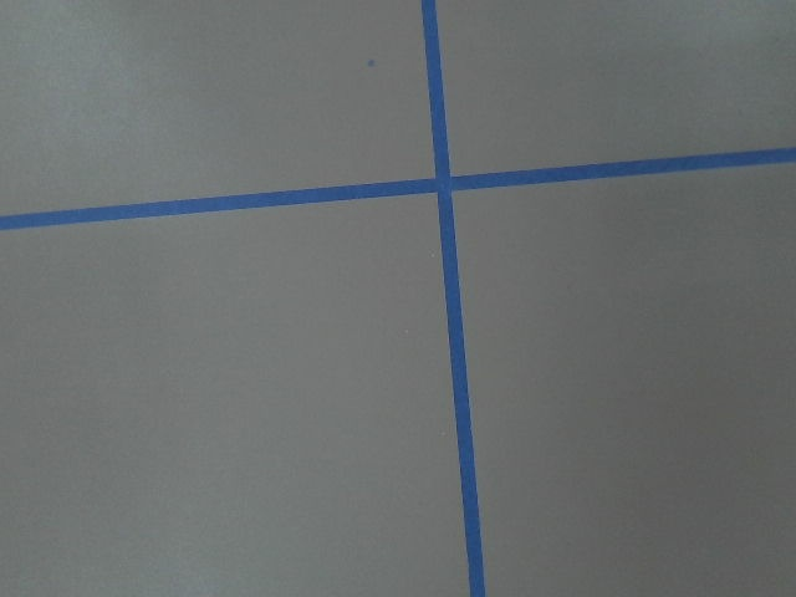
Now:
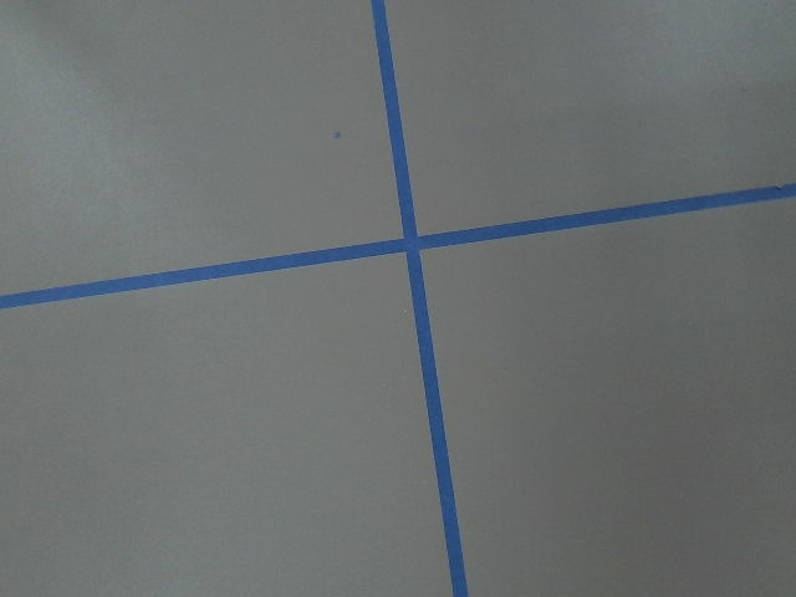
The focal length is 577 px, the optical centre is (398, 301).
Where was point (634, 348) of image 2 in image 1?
[672, 307]
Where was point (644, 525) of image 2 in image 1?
[668, 489]
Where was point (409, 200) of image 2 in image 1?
[444, 138]
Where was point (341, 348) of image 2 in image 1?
[363, 290]
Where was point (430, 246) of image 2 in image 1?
[464, 188]
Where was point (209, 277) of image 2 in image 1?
[227, 208]
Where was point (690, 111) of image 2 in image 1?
[749, 59]
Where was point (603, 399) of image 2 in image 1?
[635, 358]
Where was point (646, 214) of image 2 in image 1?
[694, 166]
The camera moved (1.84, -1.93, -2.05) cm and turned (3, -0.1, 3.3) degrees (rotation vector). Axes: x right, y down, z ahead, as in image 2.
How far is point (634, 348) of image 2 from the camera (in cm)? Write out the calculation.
Same point in image 1: (672, 307)
Lens distortion: small
Without the rotation = (672, 307) rotated by (-3, 0.1, -3.3) degrees = (674, 321)
Shift in x = 674 - 634 = 40 px
Pixels from centre = 674 - 398 = 276 px
Depth = (focal length × move right - pixels from centre × move ahead) / shift = (577 × 1.84 - 276 × (-2.05)) / 40 = (1061.68 - (-565.8)) / 40 = 1627.48 / 40 = 40.7 cm
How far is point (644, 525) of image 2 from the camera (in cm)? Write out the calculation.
Same point in image 1: (668, 489)
Lens distortion: small
Without the rotation = (668, 489) rotated by (-3, 0.1, -3.3) degrees = (686, 507)
Shift in x = 686 - 644 = 42 px
Pixels from centre = 686 - 398 = 288 px
Depth = (focal length × move right - pixels from centre × move ahead) / shift = (577 × 1.84 - 288 × (-2.05)) / 42 = (1061.68 - (-590.4)) / 42 = 1652.08 / 42 = 39.3 cm
